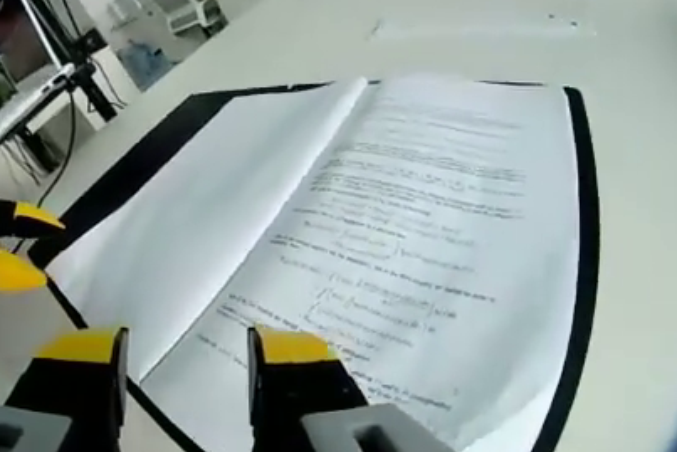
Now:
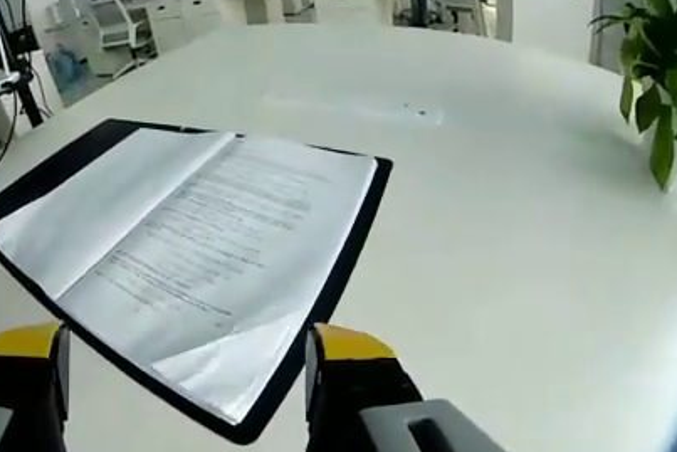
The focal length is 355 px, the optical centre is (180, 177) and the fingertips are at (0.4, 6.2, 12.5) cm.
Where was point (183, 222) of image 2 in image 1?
[335, 231]
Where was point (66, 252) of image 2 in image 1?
[153, 298]
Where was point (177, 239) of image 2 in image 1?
[330, 264]
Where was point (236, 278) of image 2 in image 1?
[447, 327]
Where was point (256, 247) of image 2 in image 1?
[465, 263]
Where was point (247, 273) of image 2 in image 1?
[465, 314]
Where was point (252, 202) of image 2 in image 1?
[432, 179]
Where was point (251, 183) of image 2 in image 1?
[418, 148]
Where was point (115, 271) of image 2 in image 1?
[229, 333]
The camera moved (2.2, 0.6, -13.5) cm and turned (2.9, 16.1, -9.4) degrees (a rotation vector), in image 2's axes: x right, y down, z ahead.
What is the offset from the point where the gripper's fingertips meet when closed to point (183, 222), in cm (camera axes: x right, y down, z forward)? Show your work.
Same point in image 1: (335, 231)
Lens distortion: too large to triangulate
Estimated depth ≈ 33.0 cm
Right of the camera = (x - centre x) · depth / focal length = (183 - 180) · 33.0 / 355 = 0.3 cm
Down from the camera = (y - centre y) · depth / focal length = (222 - 177) · 33.0 / 355 = 4.2 cm
Offset = (right, down, depth) - fingertips = (0.3, 4.2, 33.0) - (0.4, 6.2, 12.5) = (-0.1, -2.0, 20.5) cm
Between the fingers? no
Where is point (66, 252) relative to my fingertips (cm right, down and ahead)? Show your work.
Same point in image 1: (153, 298)
Lens distortion: small
With the camera's turn undone = (153, 298) rotated by (-2.9, -16.1, 9.4) degrees = (23, 313)
Disparity in y = 313 - 252 = 61 px
Pixels from centre = 313 - 177 = 136 px
Depth = (focal length · move down - pixels from centre · move ahead) / disparity = (355 · 0.6 - 136 · (-13.5)) / 61 = (213 - (-1836)) / 61 = 2049 / 61 = 33.6 cm
Right of the camera ≈ -11.4 cm
Down from the camera ≈ 7.5 cm
Offset = (right, down, depth) - fingertips = (-11.4, 7.5, 33.6) - (0.4, 6.2, 12.5) = (-11.8, 1.3, 21.1) cm
Between the fingers? no
